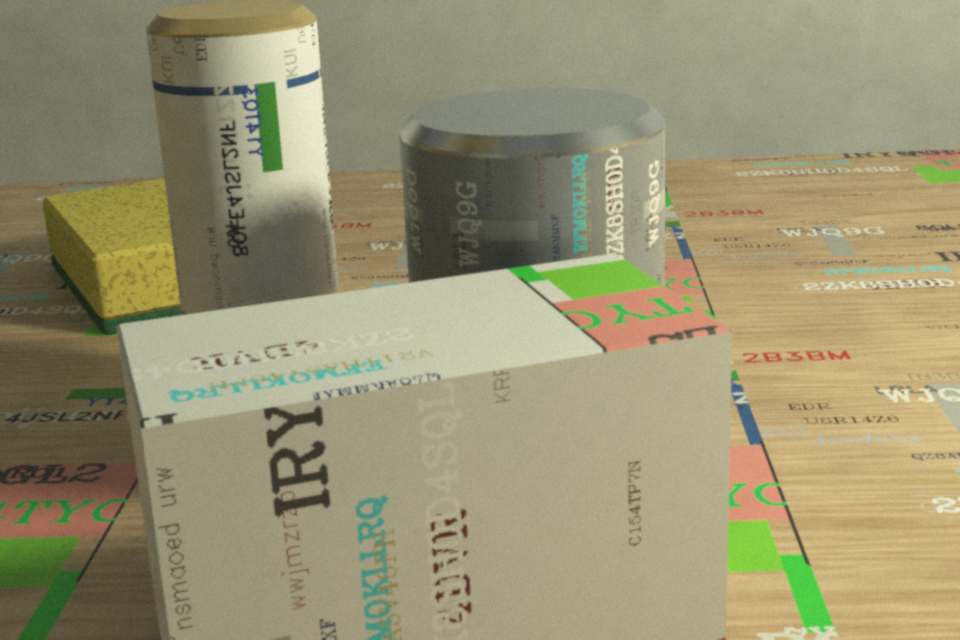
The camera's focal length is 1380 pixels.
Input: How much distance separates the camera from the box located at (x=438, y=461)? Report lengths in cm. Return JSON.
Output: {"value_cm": 28.6}
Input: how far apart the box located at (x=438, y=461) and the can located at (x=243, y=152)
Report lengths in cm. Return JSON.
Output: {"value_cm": 17.1}
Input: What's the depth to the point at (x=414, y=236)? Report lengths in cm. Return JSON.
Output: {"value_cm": 38.0}
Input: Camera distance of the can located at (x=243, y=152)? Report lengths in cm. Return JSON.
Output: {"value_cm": 42.3}
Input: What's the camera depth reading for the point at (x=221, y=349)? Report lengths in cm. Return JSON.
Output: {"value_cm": 30.0}
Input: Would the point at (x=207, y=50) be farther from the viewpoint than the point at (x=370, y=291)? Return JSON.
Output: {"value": true}
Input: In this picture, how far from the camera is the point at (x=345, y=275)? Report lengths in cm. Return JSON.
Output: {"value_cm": 61.0}
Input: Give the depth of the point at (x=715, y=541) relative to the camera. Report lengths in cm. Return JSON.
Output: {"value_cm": 31.5}
